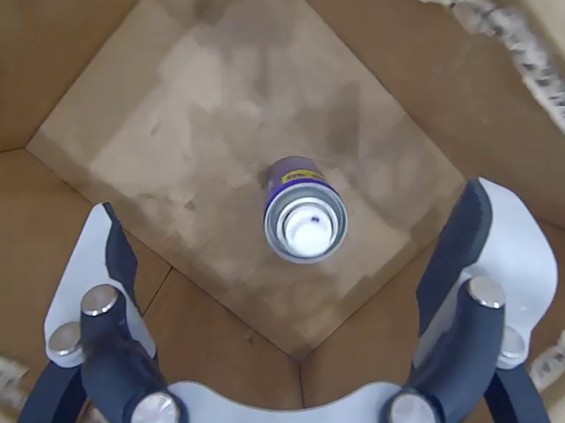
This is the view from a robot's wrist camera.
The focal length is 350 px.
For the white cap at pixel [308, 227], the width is 0.024 m.
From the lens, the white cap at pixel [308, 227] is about 0.168 m away.
